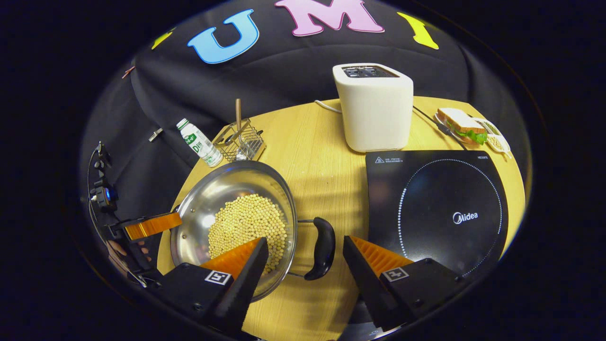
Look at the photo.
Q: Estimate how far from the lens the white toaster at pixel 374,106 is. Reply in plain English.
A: I'd say 0.183m.
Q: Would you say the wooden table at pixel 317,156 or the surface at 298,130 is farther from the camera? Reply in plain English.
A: The surface at 298,130 is farther.
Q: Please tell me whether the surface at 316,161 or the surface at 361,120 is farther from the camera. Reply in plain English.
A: The more distant is the surface at 316,161.
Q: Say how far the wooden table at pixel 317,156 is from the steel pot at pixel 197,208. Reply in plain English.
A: Close to 0.287m.
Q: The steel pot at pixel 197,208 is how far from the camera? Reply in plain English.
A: It's about 0.252m away.
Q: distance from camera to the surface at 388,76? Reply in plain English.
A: 0.179m, roughly.
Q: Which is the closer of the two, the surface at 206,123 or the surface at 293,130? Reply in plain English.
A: the surface at 293,130
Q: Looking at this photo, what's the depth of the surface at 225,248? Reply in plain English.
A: Maybe 0.222m.
